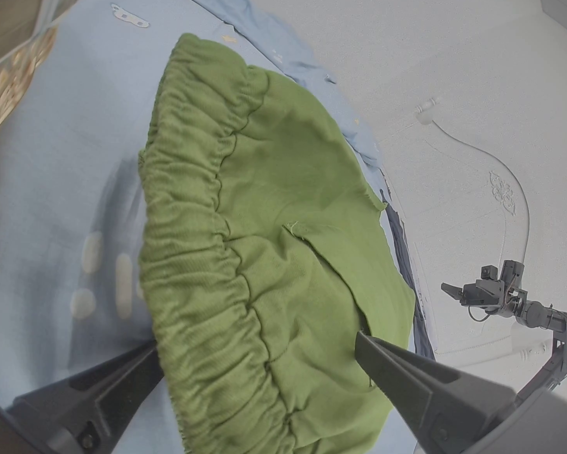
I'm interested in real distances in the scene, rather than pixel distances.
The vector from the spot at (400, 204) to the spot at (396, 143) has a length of 40.9 cm.
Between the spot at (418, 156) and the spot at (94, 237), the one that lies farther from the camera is the spot at (418, 156).
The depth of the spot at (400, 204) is 102.5 cm.
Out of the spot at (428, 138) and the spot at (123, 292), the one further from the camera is the spot at (428, 138).
